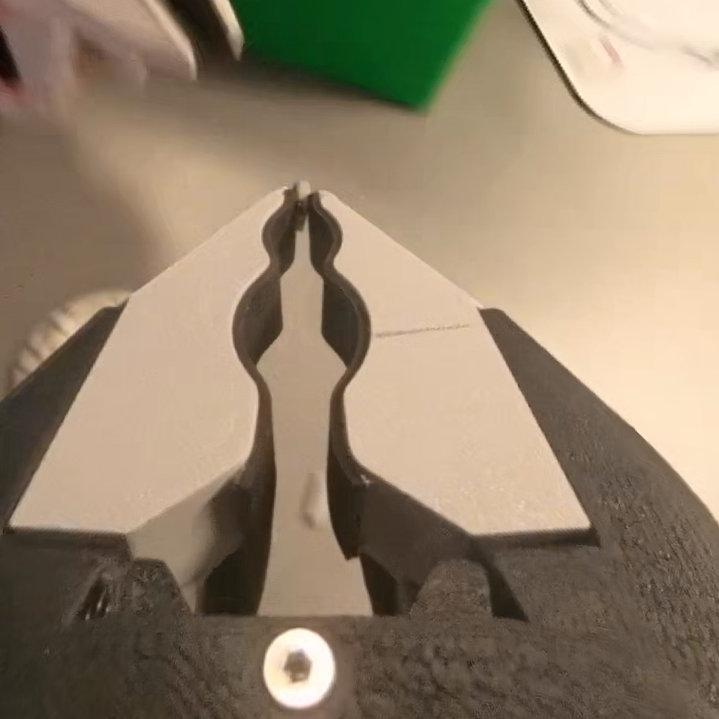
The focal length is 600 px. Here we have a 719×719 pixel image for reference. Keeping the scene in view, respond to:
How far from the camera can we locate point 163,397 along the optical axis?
8.1 cm

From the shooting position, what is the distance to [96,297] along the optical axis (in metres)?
0.228

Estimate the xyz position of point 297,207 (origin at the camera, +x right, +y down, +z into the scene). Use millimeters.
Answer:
(-14, -34, 126)

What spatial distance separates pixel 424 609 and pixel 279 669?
1.5 cm

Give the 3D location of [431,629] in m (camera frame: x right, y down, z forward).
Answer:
(0.006, 0.022, 0.059)

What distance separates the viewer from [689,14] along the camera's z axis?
0.404 meters

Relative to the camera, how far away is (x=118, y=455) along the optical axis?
0.242ft

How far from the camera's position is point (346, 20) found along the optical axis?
0.266m

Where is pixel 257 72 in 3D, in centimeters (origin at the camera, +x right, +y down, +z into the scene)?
(-5.6, -15.7, 30.1)

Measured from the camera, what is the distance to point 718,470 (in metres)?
0.267

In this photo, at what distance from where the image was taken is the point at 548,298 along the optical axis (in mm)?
283

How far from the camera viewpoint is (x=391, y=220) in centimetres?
28.1

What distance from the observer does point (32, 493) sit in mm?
69
